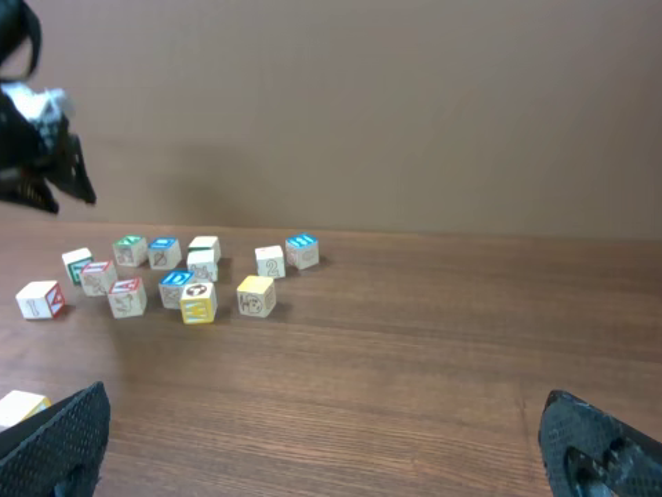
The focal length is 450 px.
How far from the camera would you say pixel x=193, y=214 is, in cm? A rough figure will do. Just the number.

69

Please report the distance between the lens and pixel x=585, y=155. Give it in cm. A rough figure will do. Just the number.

55

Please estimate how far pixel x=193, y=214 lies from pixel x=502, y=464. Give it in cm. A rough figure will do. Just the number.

55

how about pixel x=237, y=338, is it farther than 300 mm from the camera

yes

